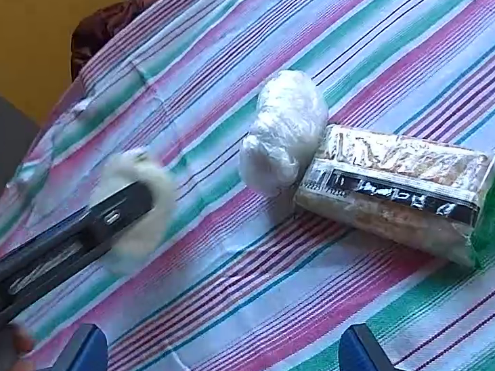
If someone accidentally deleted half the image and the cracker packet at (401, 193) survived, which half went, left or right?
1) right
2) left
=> 2
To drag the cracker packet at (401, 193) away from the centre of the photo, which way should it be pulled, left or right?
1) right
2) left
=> 1
